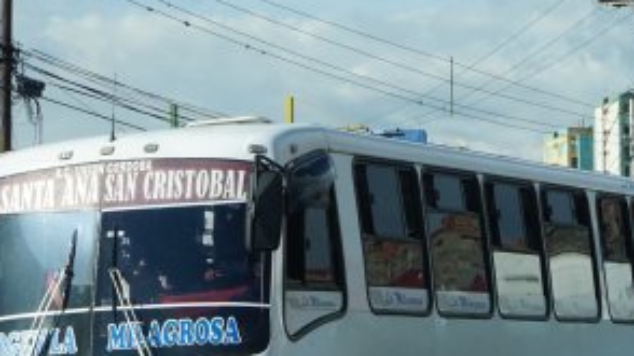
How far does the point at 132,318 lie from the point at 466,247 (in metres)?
3.83

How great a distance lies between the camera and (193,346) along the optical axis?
582 inches

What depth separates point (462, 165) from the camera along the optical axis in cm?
1817

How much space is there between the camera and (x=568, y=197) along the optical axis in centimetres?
2007

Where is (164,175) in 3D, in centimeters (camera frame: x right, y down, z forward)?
(-105, -1, 1544)

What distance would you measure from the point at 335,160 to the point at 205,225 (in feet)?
4.55

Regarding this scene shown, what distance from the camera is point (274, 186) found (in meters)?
14.7

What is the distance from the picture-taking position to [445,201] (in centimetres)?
1781

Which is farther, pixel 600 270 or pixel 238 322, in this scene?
pixel 600 270

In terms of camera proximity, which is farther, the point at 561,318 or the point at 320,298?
the point at 561,318

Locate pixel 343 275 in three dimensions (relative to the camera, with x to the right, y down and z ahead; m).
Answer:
(0.19, 0.70, 15.90)

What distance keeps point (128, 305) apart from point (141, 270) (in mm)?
271

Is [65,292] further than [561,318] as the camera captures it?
No

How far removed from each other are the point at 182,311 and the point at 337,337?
1.29 m

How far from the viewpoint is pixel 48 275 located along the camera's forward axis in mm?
15515

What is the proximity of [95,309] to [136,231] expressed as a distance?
0.62m

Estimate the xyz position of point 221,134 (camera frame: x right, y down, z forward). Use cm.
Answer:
(-67, -30, 1555)

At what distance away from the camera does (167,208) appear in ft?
50.2

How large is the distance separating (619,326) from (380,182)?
483 centimetres

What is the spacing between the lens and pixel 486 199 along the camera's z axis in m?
18.5

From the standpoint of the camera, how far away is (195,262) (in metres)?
15.1

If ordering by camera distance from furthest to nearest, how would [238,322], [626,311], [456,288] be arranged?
1. [626,311]
2. [456,288]
3. [238,322]

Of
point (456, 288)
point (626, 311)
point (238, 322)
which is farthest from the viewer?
point (626, 311)
